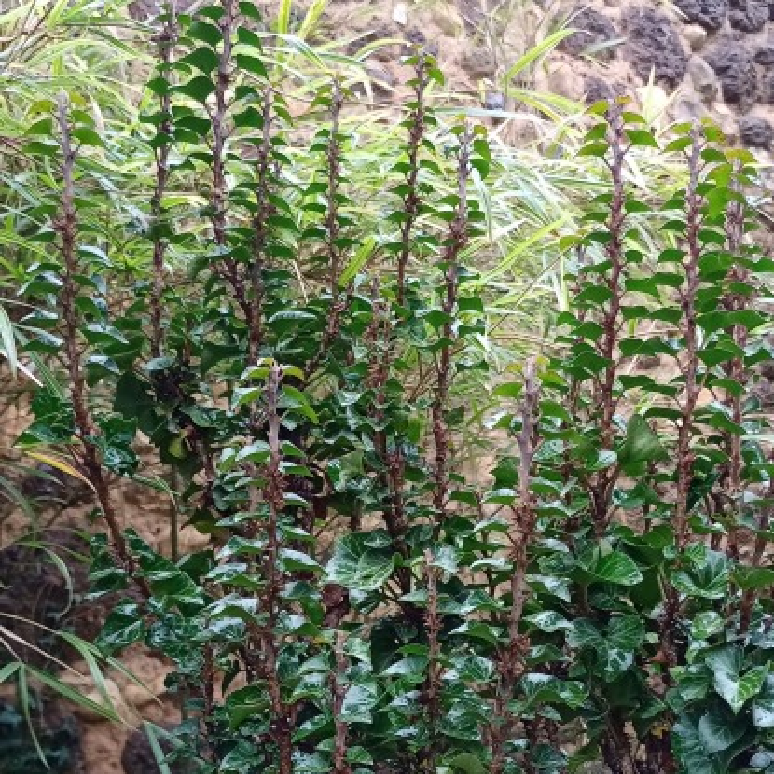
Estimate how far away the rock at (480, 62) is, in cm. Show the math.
Endpoints: (459, 62), (495, 62)
Real size ≈ 7.9 cm
Size in pixels = 495 - 459 = 36 px
Focal length ≈ 1120 px
Distance = focal length · real size / size in pixels = 1120 · 7.9 / 36 = 245.8 cm
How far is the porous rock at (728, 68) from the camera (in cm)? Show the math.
Endpoints: (721, 41), (748, 100)
Real size ≈ 17.0 cm
Size in pixels = √((748 - 721)² + (100 - 41)²) = 65 px
Distance = focal length · real size / size in pixels = 1120 · 17.0 / 65 = 292.9 cm
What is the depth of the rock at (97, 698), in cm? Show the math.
Endpoints: (58, 675), (134, 718)
Real size ≈ 14.4 cm
Size in pixels = √((134 - 58)² + (718 - 675)²) = 87 px
Distance = focal length · real size / size in pixels = 1120 · 14.4 / 87 = 185.4 cm
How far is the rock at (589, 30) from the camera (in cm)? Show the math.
Endpoints: (559, 44), (617, 44)
Real size ≈ 13.9 cm
Size in pixels = 617 - 559 = 58 px
Distance = focal length · real size / size in pixels = 1120 · 13.9 / 58 = 268.4 cm
